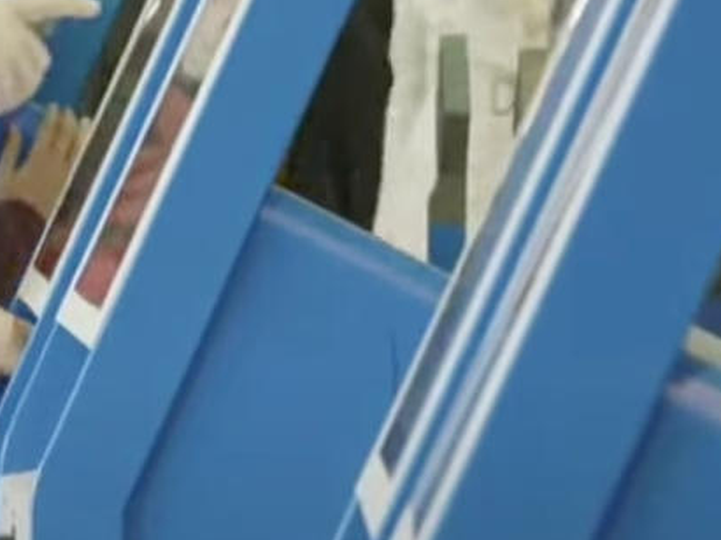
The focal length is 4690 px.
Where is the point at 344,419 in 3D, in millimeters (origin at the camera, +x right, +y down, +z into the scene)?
(-11, 98, 3100)

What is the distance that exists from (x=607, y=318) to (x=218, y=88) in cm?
70

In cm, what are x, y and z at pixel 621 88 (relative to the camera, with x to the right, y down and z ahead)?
(13, -9, 235)

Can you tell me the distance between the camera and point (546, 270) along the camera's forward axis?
7.72 ft

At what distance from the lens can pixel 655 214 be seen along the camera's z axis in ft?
7.63

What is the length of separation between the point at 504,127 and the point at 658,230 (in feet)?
14.1

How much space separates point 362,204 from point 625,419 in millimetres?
3482

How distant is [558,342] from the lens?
235 centimetres

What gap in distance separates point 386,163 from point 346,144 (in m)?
1.46

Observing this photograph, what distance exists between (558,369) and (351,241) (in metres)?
0.79

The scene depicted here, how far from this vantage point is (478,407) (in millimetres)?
2387

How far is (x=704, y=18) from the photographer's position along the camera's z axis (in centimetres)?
228

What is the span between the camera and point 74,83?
4.19 metres

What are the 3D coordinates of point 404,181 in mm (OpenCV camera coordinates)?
(67, -136, 7221)

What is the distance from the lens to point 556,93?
8.80ft

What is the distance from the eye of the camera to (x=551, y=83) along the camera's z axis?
108 inches

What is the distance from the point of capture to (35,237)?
15.4 feet
